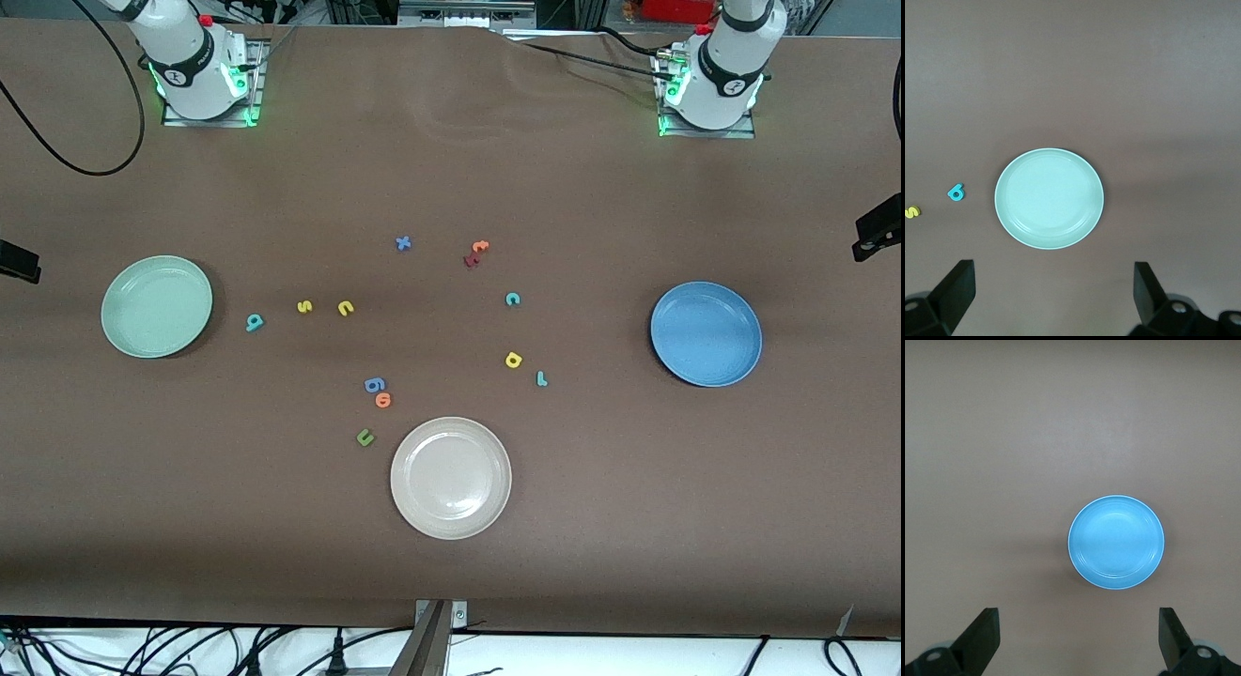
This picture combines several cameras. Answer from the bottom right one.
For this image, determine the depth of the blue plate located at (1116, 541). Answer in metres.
0.567 metres.
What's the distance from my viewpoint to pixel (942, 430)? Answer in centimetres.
58.2 centimetres.
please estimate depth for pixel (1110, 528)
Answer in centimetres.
56.5 centimetres.
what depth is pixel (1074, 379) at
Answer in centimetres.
55.1 centimetres.
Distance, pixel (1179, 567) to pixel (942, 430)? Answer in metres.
0.576 metres.
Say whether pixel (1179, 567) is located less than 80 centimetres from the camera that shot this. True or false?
True.
